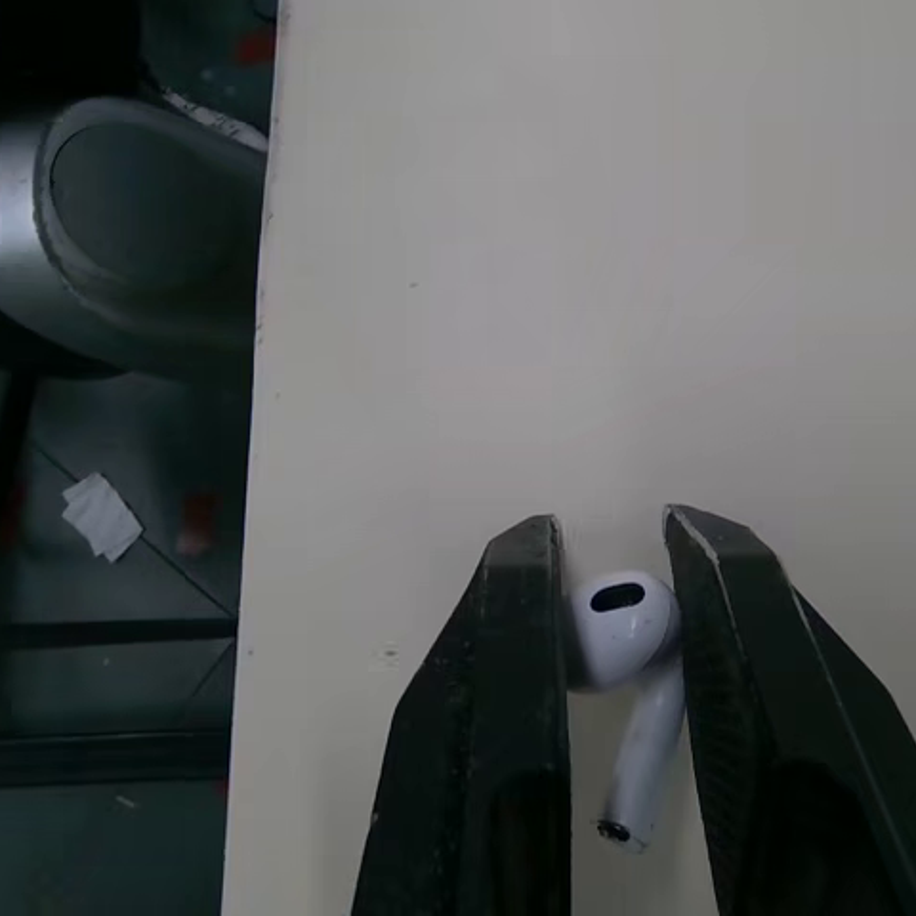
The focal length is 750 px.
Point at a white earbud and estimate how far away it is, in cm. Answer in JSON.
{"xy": [624, 611], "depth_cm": 8.5}
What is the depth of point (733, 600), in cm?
7.2
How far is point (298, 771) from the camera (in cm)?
11.0
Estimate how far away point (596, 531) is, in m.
0.110
